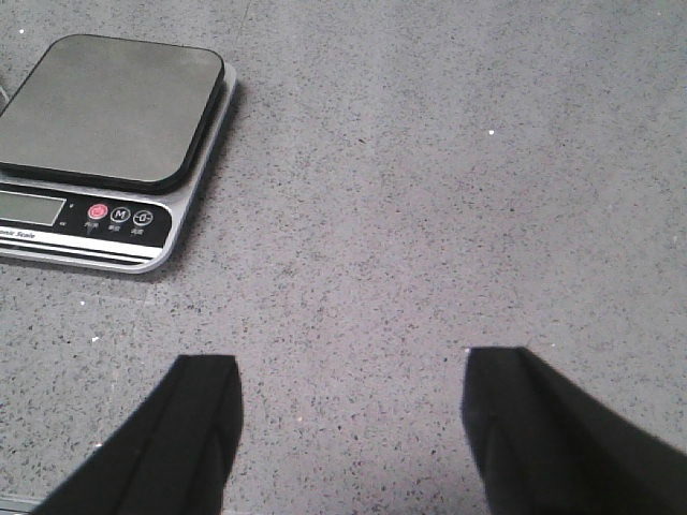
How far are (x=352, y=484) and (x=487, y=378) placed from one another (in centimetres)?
20.3

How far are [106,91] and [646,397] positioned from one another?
406 mm

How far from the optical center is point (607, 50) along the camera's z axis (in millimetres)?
506

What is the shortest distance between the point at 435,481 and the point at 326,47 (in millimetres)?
376

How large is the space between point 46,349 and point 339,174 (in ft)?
0.730

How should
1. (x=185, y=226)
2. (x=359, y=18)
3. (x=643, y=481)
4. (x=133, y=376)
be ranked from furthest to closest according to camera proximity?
(x=359, y=18) > (x=185, y=226) > (x=133, y=376) > (x=643, y=481)

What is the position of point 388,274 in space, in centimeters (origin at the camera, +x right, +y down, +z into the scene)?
(3.2, 1.9, 34.9)

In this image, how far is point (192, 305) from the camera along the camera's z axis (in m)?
0.328

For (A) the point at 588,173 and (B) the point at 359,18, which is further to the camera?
(B) the point at 359,18

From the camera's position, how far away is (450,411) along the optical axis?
0.298 meters

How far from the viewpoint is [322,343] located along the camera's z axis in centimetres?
31.8

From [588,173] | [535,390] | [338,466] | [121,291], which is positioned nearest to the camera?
[535,390]

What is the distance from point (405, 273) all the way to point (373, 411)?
95mm

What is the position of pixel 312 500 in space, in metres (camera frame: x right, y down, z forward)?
(-0.014, 0.129, 0.269)

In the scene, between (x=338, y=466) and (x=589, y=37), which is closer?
(x=338, y=466)

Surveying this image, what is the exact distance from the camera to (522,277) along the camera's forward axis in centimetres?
35.2

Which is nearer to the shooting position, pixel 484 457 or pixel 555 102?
pixel 484 457

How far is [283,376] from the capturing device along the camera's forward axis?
12.02 inches

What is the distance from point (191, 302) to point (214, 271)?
25 mm

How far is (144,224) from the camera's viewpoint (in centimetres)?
33.5

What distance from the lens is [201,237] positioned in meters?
0.358

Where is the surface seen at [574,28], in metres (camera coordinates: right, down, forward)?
(0.231, -0.214, 0.526)

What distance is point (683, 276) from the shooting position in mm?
359
